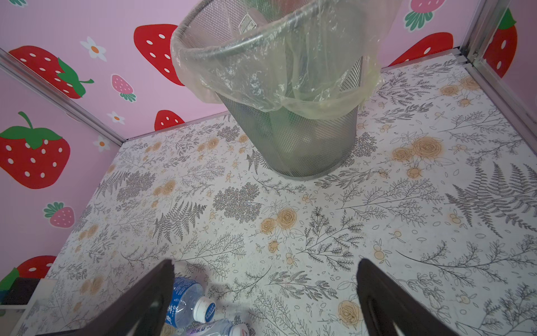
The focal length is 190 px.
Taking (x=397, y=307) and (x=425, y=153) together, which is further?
(x=425, y=153)

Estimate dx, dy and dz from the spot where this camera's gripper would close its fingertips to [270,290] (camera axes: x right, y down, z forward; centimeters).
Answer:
(0.8, 14.5, 22.2)

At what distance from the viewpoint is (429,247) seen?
0.269m

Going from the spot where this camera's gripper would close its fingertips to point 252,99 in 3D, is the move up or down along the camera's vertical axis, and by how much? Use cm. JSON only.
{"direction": "up", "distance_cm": 11.1}

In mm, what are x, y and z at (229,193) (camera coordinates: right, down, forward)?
(-87, 63, 455)

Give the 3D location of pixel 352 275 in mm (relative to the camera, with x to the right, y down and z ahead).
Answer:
(132, 156, 286)

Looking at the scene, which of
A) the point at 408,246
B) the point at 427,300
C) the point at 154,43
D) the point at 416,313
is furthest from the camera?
the point at 154,43

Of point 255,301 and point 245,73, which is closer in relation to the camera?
point 245,73

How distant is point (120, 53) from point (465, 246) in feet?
2.796

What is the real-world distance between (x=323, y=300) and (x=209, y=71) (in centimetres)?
32.8

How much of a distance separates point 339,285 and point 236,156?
1.154 ft

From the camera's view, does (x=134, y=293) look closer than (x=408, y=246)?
Yes

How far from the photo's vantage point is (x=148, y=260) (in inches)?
17.41

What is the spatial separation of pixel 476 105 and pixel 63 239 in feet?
3.840

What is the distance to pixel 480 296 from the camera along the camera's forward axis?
0.229 metres

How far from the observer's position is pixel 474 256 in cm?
24.8

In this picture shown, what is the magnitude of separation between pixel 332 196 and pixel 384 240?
0.103 meters

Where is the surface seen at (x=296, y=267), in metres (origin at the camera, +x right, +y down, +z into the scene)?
(0.053, 0.162, 0.320)

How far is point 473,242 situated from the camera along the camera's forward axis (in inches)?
10.04

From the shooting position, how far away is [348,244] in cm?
30.8

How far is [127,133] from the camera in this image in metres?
0.812

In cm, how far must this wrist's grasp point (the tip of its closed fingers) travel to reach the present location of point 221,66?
17.2

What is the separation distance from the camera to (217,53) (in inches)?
6.98

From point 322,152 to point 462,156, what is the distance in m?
0.230

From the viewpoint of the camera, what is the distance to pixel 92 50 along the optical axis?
0.545 metres

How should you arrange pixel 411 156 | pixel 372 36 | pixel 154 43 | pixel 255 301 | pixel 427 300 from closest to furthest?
1. pixel 372 36
2. pixel 427 300
3. pixel 255 301
4. pixel 411 156
5. pixel 154 43

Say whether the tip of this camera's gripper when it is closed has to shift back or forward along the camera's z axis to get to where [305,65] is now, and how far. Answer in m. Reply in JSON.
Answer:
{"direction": "forward", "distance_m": 0.081}
